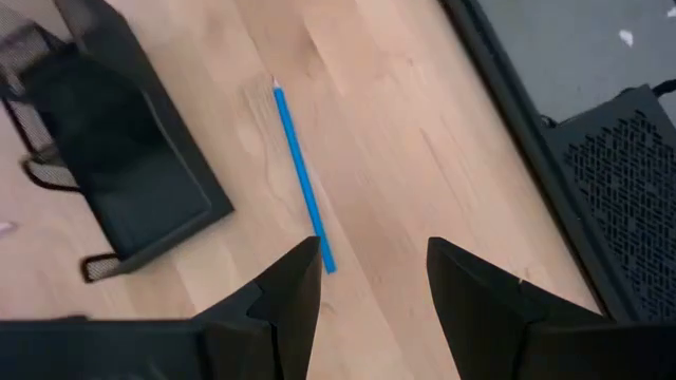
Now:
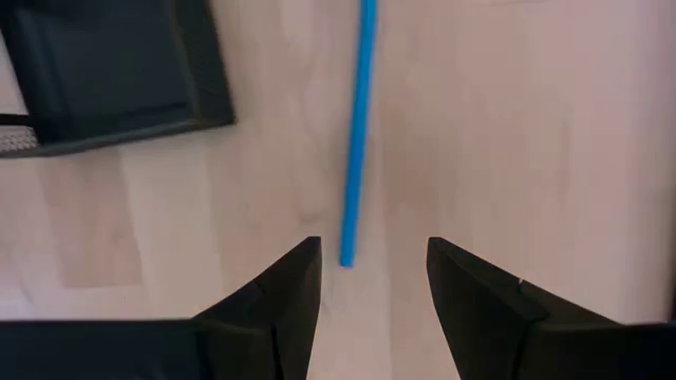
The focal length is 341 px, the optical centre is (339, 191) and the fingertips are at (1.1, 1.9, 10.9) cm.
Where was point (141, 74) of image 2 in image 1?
[172, 203]
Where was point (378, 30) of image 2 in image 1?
[297, 133]
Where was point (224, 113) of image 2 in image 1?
[226, 205]
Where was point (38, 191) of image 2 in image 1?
[127, 299]
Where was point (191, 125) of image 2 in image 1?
[210, 215]
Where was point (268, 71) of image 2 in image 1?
[243, 173]
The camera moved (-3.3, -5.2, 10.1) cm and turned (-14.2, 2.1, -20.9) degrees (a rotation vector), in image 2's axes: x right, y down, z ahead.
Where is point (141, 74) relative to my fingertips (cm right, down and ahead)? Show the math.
In image 1: (172, 203)
Lens distortion: small
Without the rotation = (172, 203) rotated by (14.2, -2.1, 20.9) degrees = (171, 51)
Shift in x = 171 − 141 = 30 px
Pixels from centre = 171 − 339 = -168 px
Depth = (focal length × move right − pixels from centre × move ahead) / shift = (341 × (-3.3) − (-168) × 10.1) / 30 = (-1125.3 − (-1696.8)) / 30 = 571.5 / 30 = 19.1 cm
Right of the camera ≈ -11.3 cm
Down from the camera ≈ -6.6 cm
Offset = (right, down, depth) − fingertips = (-11.3, -6.6, 19.1) − (1.1, 1.9, 10.9) = (-12.4, -8.5, 8.2) cm
Between the fingers? no
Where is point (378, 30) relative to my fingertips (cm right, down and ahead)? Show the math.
In image 1: (297, 133)
Lens distortion: small
Without the rotation = (297, 133) rotated by (14.2, -2.1, 20.9) degrees = (322, 27)
Shift in x = 322 − 378 = -56 px
Pixels from centre = 322 − 339 = -17 px
Depth = (focal length × move right − pixels from centre × move ahead) / shift = (341 × (-3.3) − (-17) × 10.1) / (-56) = (-1125.3 − (-171.7)) / (-56) = -953.6 / (-56) = 17.0 cm
Right of the camera = (x − centre x) × depth / focal length = (378 − 339) × 17.0 / 341 = 1.9 cm
Down from the camera = (y − centre y) × depth / focal length = (30 − 191) × 17.0 / 341 = -8.0 cm
Offset = (right, down, depth) − fingertips = (1.9, -8.0, 17.0) − (1.1, 1.9, 10.9) = (0.8, -9.9, 6.1) cm
Between the fingers? no
